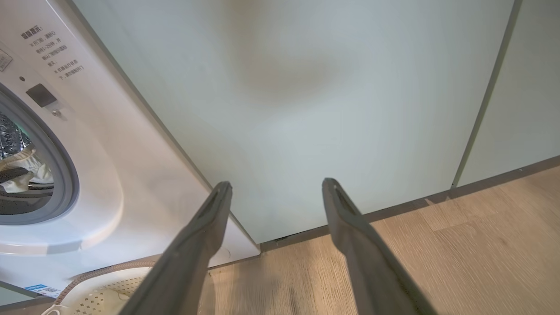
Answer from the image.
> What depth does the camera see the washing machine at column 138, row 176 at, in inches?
12.1 in
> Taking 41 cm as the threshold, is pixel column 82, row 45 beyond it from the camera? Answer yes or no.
No
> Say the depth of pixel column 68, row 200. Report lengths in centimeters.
34.4 cm
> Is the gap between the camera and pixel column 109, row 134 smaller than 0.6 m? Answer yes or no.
Yes
